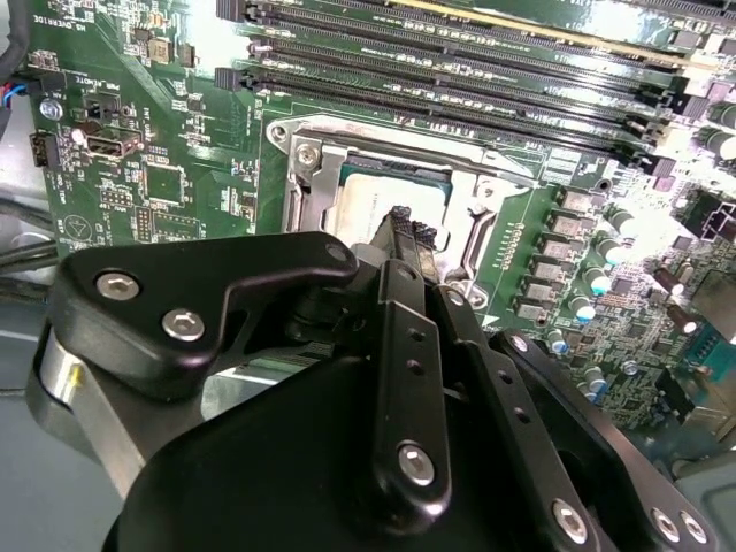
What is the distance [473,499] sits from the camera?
0.070 meters

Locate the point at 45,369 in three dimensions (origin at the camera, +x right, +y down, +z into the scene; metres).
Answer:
(-0.053, 0.016, 0.075)

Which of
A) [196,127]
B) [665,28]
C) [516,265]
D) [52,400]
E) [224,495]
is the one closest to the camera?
[224,495]

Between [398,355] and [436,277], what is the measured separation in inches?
2.10

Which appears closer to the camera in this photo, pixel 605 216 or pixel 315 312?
pixel 315 312

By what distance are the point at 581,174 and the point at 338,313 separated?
11.9 centimetres

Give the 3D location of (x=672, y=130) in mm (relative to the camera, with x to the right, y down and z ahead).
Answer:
(100, -47, 147)

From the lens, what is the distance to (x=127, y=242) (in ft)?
0.660

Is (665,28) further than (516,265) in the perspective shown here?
No

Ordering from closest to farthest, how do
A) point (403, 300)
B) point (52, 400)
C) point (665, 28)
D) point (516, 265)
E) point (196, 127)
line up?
1. point (52, 400)
2. point (403, 300)
3. point (665, 28)
4. point (196, 127)
5. point (516, 265)

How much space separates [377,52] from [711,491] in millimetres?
206

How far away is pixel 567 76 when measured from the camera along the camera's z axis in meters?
0.154

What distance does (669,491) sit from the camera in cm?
8.5

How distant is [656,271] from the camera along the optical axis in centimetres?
19.0

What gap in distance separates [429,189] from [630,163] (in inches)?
2.75

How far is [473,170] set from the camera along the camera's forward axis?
17.2 cm

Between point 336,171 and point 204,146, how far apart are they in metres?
0.053

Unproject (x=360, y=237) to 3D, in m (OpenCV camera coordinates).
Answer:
(-0.002, -0.014, 0.183)

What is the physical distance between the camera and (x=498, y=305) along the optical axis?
8.05 inches

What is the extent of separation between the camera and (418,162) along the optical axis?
6.65 inches

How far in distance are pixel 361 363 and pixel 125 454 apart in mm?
42

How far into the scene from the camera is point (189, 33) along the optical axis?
6.18 inches

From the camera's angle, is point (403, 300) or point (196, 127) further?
point (196, 127)
